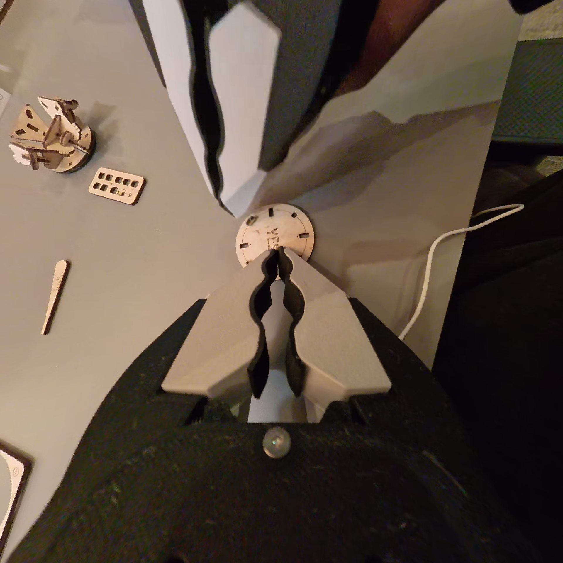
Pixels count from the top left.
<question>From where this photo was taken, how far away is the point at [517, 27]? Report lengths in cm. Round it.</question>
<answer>15</answer>
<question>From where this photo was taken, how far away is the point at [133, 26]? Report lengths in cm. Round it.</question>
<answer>24</answer>
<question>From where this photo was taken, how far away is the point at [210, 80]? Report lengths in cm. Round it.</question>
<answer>8</answer>
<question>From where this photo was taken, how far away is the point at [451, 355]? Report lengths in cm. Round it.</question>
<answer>12</answer>
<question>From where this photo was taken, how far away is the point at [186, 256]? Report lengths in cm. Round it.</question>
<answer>17</answer>
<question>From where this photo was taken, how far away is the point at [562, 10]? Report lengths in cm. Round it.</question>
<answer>83</answer>
